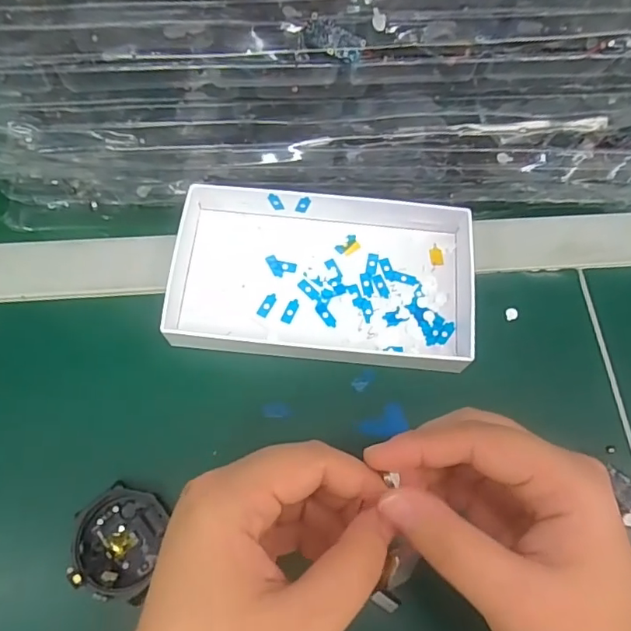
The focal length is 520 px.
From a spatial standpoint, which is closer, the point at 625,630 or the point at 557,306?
the point at 625,630

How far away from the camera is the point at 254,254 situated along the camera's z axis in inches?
13.11

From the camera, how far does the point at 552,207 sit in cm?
37.0

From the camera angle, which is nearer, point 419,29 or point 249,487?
point 249,487

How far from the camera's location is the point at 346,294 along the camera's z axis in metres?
0.324

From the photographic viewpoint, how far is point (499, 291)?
1.092ft

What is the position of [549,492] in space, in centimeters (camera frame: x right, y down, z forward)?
(8.0, 6.0, 17.8)

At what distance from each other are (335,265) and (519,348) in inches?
4.95

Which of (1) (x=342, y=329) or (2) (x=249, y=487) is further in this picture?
(1) (x=342, y=329)

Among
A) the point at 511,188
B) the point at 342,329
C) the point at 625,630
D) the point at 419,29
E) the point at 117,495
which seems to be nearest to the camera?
the point at 625,630

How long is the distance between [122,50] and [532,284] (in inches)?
10.55

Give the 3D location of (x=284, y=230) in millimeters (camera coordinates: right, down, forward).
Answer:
(-20, -55, 339)

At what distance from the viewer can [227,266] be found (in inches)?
12.96

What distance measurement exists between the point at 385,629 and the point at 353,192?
0.273 metres

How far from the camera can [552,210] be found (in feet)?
1.251

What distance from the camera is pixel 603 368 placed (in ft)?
1.029

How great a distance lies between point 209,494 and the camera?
17.4 centimetres

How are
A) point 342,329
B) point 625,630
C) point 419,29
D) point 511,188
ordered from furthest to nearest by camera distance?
point 511,188, point 342,329, point 419,29, point 625,630

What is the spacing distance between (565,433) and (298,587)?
205mm

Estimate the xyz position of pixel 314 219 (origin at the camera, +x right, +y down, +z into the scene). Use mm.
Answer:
(-1, -62, 339)

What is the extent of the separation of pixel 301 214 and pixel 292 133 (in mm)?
50

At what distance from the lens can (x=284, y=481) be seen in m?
0.182

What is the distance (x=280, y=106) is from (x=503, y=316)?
0.610ft
